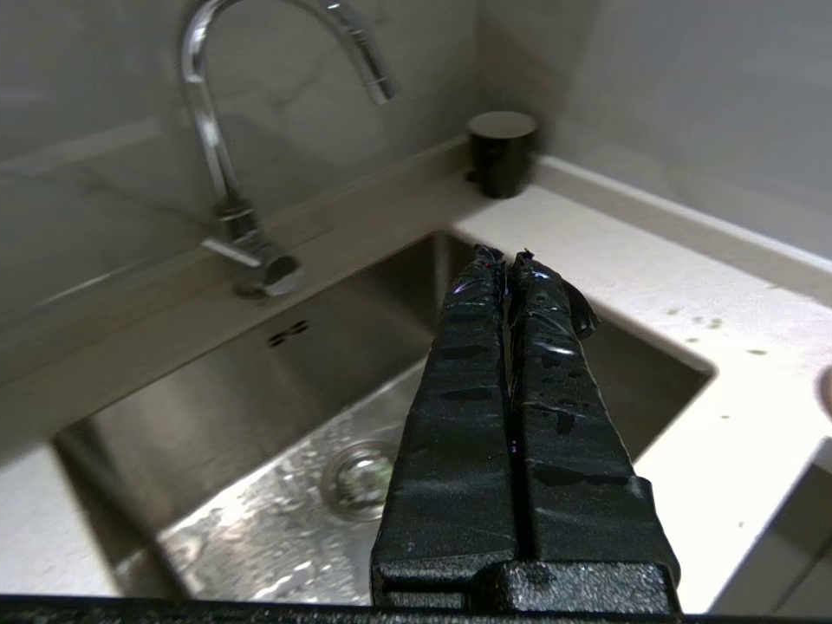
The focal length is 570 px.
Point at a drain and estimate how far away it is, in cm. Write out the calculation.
Pixel: (358, 471)
Edges: (347, 519), (364, 442)
Apparent span = √((364 − 347)² + (519 − 442)²) = 79 px
Real span ≈ 10.5 cm
Depth = focal length × real span / apparent span = 570 × 10.5 / 79 = 75.8 cm
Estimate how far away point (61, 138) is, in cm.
52.0
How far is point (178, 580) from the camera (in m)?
0.621
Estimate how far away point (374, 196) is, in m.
0.797
